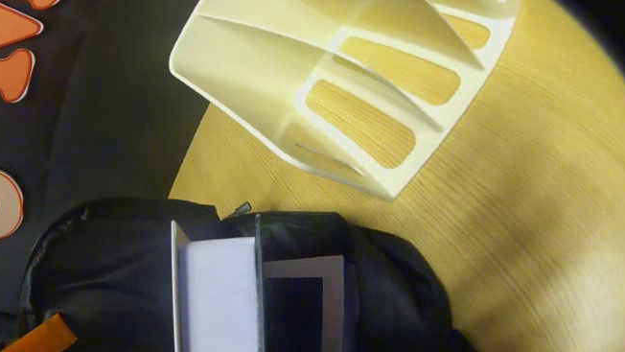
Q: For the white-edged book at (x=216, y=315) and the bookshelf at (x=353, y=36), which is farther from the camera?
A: bookshelf
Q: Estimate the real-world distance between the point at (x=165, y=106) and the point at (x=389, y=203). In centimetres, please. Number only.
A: 48.4
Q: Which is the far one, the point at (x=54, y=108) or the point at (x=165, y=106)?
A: point at (x=165, y=106)
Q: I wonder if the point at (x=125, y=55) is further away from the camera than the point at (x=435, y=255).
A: yes
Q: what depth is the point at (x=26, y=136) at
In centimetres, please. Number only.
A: 37.8
